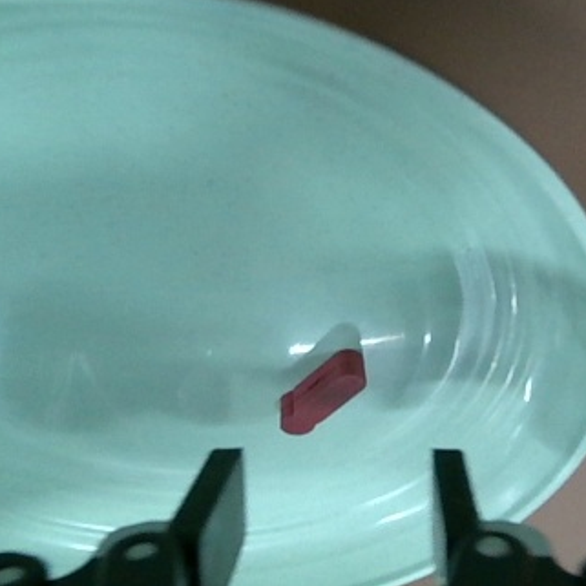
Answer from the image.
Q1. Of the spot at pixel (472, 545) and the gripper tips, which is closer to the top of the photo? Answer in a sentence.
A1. The gripper tips are closer to the top edge than the spot at pixel (472, 545).

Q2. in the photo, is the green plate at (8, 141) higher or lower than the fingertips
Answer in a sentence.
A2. The green plate at (8, 141) is higher in the photo.

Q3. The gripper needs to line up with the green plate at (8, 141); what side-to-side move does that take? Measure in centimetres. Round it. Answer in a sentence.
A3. Measured sideways from the fingers, the position of the green plate at (8, 141) is 6 cm to the left.

